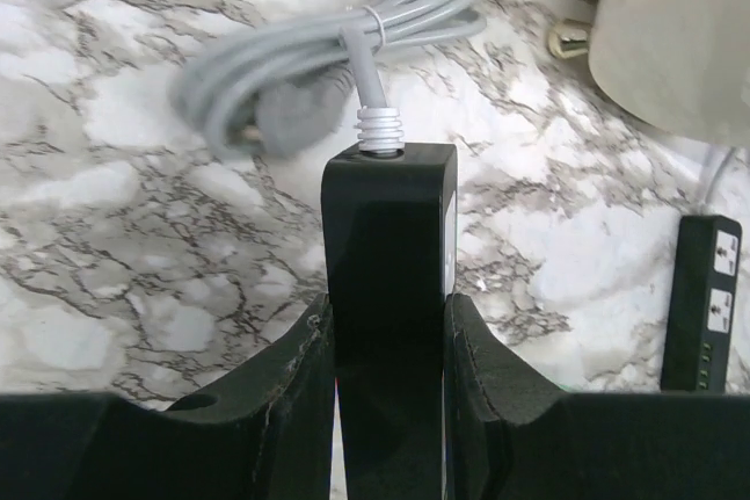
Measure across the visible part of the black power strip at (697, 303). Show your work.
Physical span ~ 5.5 cm
Edge pixels: (670, 300), (733, 308)
Span in the image = sqrt((733 - 670)**2 + (308 - 300)**2) = 64 px
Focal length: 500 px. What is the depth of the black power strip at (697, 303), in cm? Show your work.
Depth = focal length * physical span / span in the image = 500 * 5.5 / 64 = 43.0 cm
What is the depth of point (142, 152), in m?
0.217
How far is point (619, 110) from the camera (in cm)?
39.4
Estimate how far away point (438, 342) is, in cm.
13.4
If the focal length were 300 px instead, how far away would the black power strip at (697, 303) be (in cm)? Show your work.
Depth = focal length * physical span / span in the image = 300 * 5.5 / 64 = 25.8 cm
